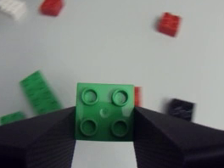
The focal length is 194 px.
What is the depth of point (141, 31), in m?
0.303
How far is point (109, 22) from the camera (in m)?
0.314
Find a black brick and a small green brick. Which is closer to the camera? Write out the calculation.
Black brick: pixel (180, 109), depth ≈ 21.5 cm
Small green brick: pixel (104, 106), depth ≈ 10.6 cm
Depths: 10.6 < 21.5
Closer to the camera: small green brick
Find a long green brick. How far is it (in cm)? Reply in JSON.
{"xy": [40, 92], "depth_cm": 22.6}
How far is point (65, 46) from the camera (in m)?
0.288
